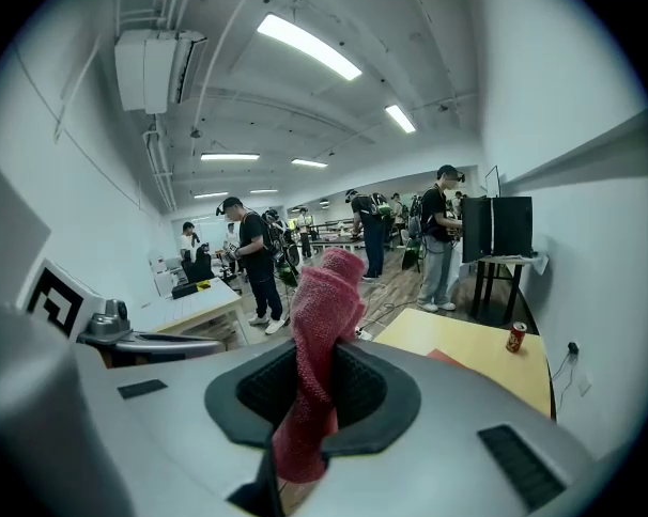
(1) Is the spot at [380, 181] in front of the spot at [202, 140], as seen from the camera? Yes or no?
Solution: no
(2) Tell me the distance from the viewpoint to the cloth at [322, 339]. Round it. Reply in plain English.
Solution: 0.1 m.
